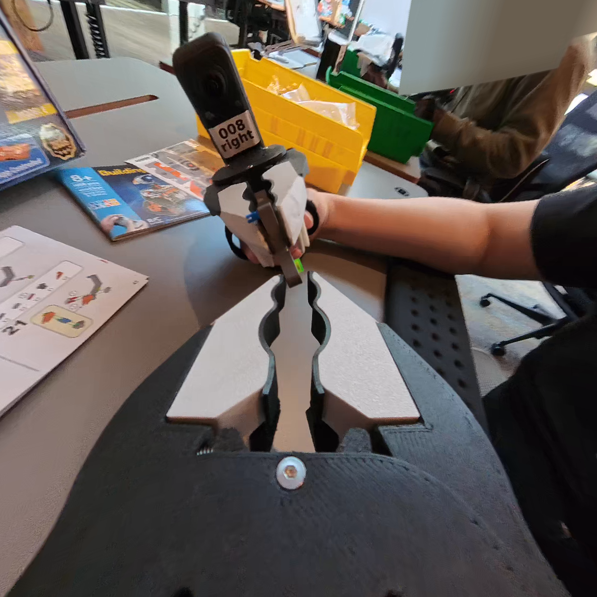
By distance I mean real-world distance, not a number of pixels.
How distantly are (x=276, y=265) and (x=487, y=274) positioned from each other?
302 millimetres

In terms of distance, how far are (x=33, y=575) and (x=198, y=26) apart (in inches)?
211.37

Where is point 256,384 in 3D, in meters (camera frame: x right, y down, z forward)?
(-0.012, 0.025, 0.072)

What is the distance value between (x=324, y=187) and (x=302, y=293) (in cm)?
25.0

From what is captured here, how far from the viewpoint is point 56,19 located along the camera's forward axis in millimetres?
2525

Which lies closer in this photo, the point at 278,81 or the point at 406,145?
the point at 278,81

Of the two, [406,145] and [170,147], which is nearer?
[170,147]

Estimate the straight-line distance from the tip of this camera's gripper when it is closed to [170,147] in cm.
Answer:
37.1

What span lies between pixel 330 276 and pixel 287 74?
1.483 feet

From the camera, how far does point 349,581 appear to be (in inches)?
1.50

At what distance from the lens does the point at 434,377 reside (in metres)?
0.07

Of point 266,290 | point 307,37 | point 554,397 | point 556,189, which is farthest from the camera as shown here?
point 307,37

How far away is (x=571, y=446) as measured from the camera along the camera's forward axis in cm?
20.8

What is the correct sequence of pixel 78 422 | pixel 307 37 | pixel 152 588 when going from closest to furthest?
pixel 152 588 < pixel 78 422 < pixel 307 37

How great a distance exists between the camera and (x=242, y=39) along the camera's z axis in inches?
130.24

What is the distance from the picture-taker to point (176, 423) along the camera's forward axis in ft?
0.21

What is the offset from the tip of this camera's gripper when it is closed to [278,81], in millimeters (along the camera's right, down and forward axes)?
(-39, -415, 343)

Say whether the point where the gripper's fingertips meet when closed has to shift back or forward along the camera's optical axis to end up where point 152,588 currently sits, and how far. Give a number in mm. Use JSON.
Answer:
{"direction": "back", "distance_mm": 115}

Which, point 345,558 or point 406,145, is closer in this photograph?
point 345,558

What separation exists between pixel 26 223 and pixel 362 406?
329mm

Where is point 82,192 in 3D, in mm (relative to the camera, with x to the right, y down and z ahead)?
(-230, -113, 267)

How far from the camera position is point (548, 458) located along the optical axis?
0.713ft

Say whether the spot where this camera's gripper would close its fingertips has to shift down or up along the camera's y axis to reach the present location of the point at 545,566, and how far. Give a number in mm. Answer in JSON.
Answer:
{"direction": "down", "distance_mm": 59}

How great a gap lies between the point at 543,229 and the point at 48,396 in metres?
0.48

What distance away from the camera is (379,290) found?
0.32m

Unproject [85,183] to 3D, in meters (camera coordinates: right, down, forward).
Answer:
(-0.234, -0.126, 0.276)

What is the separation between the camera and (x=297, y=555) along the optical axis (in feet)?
0.13
